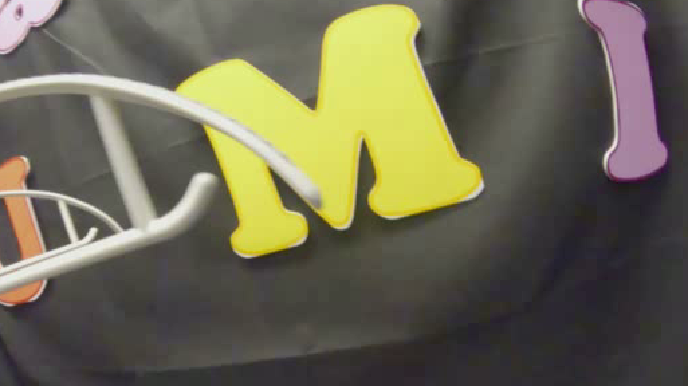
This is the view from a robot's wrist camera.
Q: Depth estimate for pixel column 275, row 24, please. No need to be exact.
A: The camera depth at pixel column 275, row 24 is 559 millimeters.
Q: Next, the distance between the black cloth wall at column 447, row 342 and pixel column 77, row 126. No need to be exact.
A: Going straight from the black cloth wall at column 447, row 342 to pixel column 77, row 126 covers 694 millimeters.
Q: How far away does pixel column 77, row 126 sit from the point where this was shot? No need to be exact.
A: Relative to the camera, pixel column 77, row 126 sits at a depth of 602 millimeters.
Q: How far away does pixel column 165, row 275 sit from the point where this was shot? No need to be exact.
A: Pixel column 165, row 275 is at a depth of 600 millimeters.
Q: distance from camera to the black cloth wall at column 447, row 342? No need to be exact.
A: The camera is separated from the black cloth wall at column 447, row 342 by 570 millimeters.
